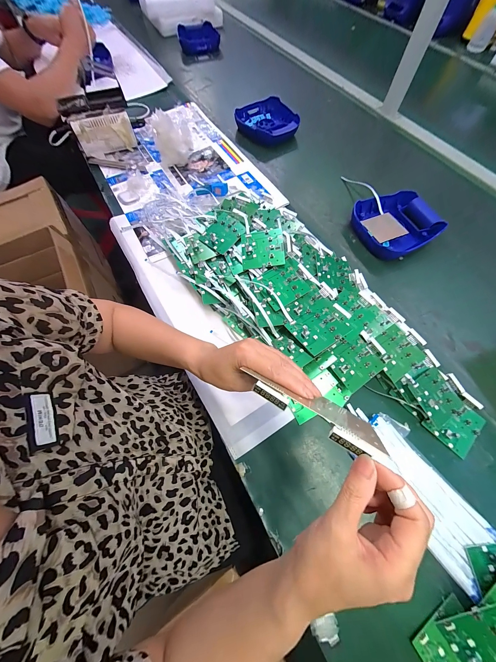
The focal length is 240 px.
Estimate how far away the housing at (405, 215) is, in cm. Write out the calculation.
Edges: (350, 224), (447, 224)
Real size ≈ 22.7 cm
Apparent size = 447 − 350 = 97 px
Distance from the camera = focal length × real size ÷ apparent size = 240 × 22.7 ÷ 97 = 56.2 cm
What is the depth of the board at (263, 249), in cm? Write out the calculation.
Edges: (241, 249), (284, 249)
Real size ≈ 8.1 cm
Apparent size = 284 − 241 = 43 px
Distance from the camera = focal length × real size ÷ apparent size = 240 × 8.1 ÷ 43 = 45.2 cm
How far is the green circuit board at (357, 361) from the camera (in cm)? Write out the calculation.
Edges: (334, 376), (372, 344)
Real size ≈ 8.4 cm
Apparent size = √((372 − 334)² + (376 − 344)²) = 50 px
Distance from the camera = focal length × real size ÷ apparent size = 240 × 8.4 ÷ 50 = 40.3 cm
